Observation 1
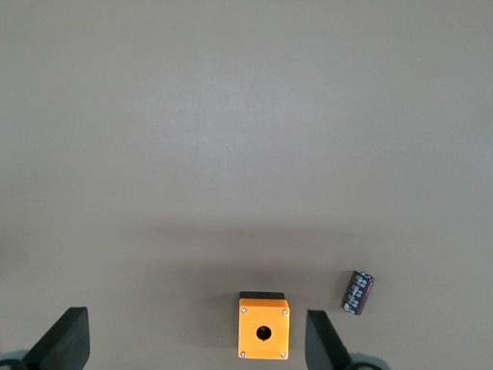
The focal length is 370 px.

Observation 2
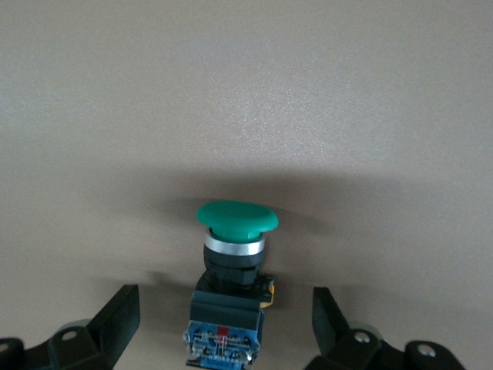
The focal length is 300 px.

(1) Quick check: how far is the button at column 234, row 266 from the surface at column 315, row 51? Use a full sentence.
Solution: The distance from the button at column 234, row 266 to the surface at column 315, row 51 is 0.112 m.
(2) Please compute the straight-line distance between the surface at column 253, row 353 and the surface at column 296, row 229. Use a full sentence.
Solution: Measured point to point, the surface at column 253, row 353 and the surface at column 296, row 229 are 0.063 m apart.
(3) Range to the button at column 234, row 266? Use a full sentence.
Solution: The distance between the lens and the button at column 234, row 266 is 0.136 m.
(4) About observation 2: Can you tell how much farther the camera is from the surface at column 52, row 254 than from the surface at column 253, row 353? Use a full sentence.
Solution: Depth-wise, the surface at column 52, row 254 exceeds the surface at column 253, row 353 by 0.037 m.
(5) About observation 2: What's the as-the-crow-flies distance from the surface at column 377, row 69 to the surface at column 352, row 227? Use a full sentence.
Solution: Between the surface at column 377, row 69 and the surface at column 352, row 227, the distance is 0.080 m.
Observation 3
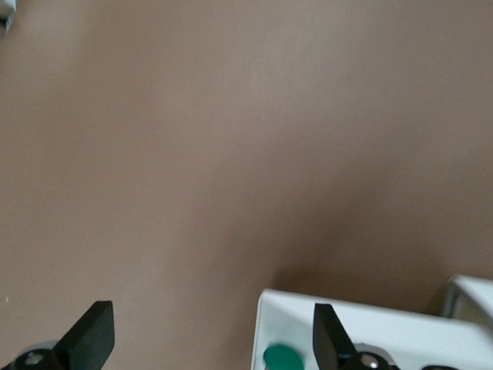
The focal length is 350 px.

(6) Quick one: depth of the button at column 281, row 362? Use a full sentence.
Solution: The button at column 281, row 362 is at a depth of 0.317 m.
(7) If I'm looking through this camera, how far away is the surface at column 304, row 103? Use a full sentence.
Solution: The range from the camera to the surface at column 304, row 103 is 0.360 m.
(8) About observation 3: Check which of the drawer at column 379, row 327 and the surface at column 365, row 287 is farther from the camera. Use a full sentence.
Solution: Ranking the drawer at column 379, row 327 and the surface at column 365, row 287 by depth, the farther comes out as the surface at column 365, row 287.
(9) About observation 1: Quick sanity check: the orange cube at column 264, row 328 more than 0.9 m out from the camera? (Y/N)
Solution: N
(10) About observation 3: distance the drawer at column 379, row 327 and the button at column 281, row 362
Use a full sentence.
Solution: Between the drawer at column 379, row 327 and the button at column 281, row 362, the distance is 0.095 m.
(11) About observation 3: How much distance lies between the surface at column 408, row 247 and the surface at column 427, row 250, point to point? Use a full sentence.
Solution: The direct distance between the surface at column 408, row 247 and the surface at column 427, row 250 works out to 0.019 m.
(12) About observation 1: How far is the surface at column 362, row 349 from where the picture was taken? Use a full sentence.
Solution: From where the picture was taken, the surface at column 362, row 349 is about 0.604 m away.
